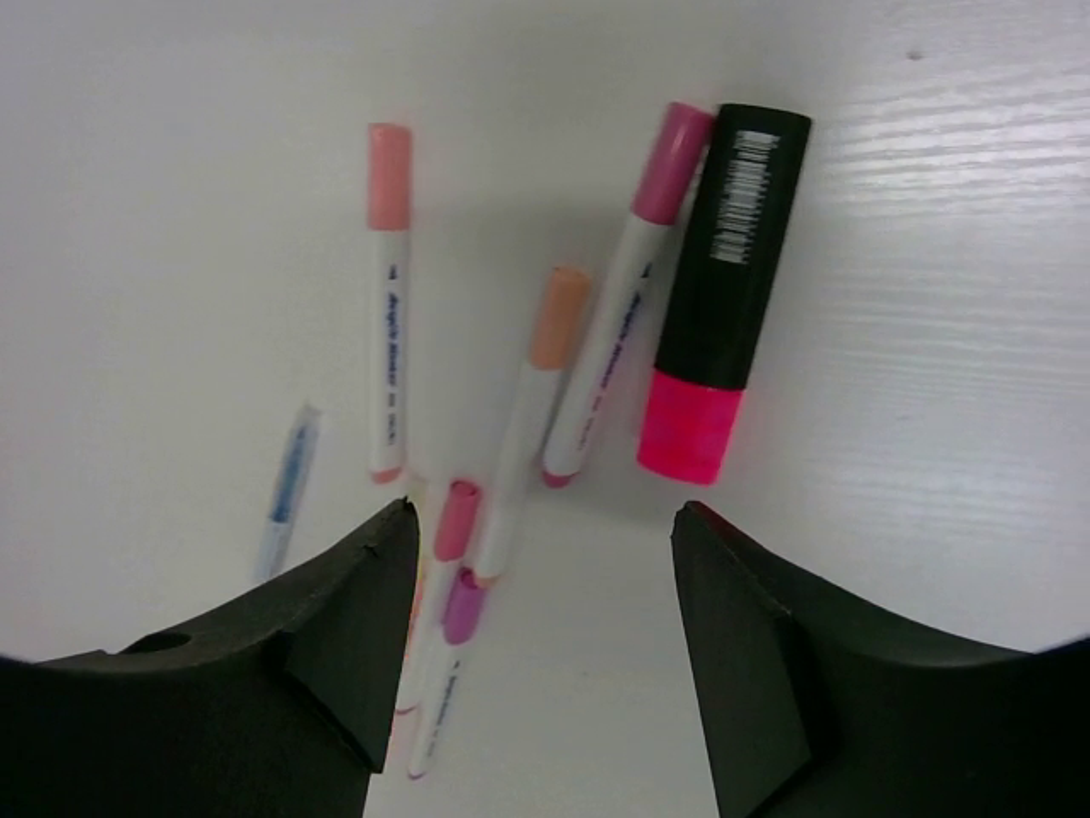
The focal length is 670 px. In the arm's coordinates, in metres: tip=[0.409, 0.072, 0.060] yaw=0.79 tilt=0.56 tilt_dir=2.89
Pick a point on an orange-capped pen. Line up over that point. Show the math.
Orange-capped pen: at (537, 409)
Going straight down, the gripper lands at: (617, 403)
Offset right in the picture ≈ -0.028 m
Offset up in the picture ≈ -0.005 m
Picture right, in the arm's axes = (cos(yaw), sin(yaw)) = (cos(0.79), sin(0.79)) = (0.704, 0.710)
Picture up, in the arm's axes = (-sin(yaw), cos(yaw)) = (-0.710, 0.704)
Move = offset right · picture right + offset up · picture up = -0.028 · (0.704, 0.710) + (-0.005) · (-0.710, 0.704) = (-0.016, -0.023) m
Goal = tip + move = (0.409, 0.072) + (-0.016, -0.023) = (0.393, 0.049) m
Distance to move = √((-0.016)² + (-0.023)²) = 0.028 m
Lined up before moving (within 0.02 m)? 0.028 ≥ 0.02, so no
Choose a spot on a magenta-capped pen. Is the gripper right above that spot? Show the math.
Magenta-capped pen: at (617, 324)
Going straight down, the gripper lands at: (617, 403)
Offset right in the picture ≈ 0.000 m
Offset up in the picture ≈ 0.027 m
Picture right, in the arm's axes = (cos(yaw), sin(yaw)) = (cos(0.79), sin(0.79)) = (0.704, 0.710)
Picture up, in the arm's axes = (-sin(yaw), cos(yaw)) = (-0.710, 0.704)
Move = offset right · picture right + offset up · picture up = 0.000 · (0.704, 0.710) + 0.027 · (-0.710, 0.704) = (-0.019, 0.019) m
Goal = tip + move = (0.409, 0.072) + (-0.019, 0.019) = (0.390, 0.091) m
Distance to move = √((-0.019)² + 0.019²) = 0.027 m
Lined up (within 0.02 m)? 0.027 ≥ 0.02, so no
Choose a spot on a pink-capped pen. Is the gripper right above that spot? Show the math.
Pink-capped pen: at (389, 307)
Going straight down, the gripper lands at: (617, 403)
Offset right in the picture ≈ -0.078 m
Offset up in the picture ≈ 0.027 m
Picture right, in the arm's axes = (cos(yaw), sin(yaw)) = (cos(0.79), sin(0.79)) = (0.704, 0.710)
Picture up, in the arm's axes = (-sin(yaw), cos(yaw)) = (-0.710, 0.704)
Move = offset right · picture right + offset up · picture up = -0.078 · (0.704, 0.710) + 0.027 · (-0.710, 0.704) = (-0.074, -0.036) m
Goal = tip + move = (0.409, 0.072) + (-0.074, -0.036) = (0.335, 0.036) m
Distance to move = √((-0.074)² + (-0.036)²) = 0.082 m
Lined up (within 0.02 m)? 0.082 ≥ 0.02, so no
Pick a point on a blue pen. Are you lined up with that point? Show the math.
Blue pen: at (286, 495)
Going straight down, the gripper lands at: (617, 403)
Offset right in the picture ≈ -0.135 m
Offset up in the picture ≈ -0.053 m
Picture right, in the arm's axes = (cos(yaw), sin(yaw)) = (cos(0.79), sin(0.79)) = (0.704, 0.710)
Picture up, in the arm's axes = (-sin(yaw), cos(yaw)) = (-0.710, 0.704)
Move = offset right · picture right + offset up · picture up = -0.135 · (0.704, 0.710) + (-0.053) · (-0.710, 0.704) = (-0.057, -0.133) m
Goal = tip + move = (0.409, 0.072) + (-0.057, -0.133) = (0.352, -0.061) m
Distance to move = √((-0.057)² + (-0.133)²) = 0.145 m
Lined up (within 0.02 m)? 0.145 ≥ 0.02, so no
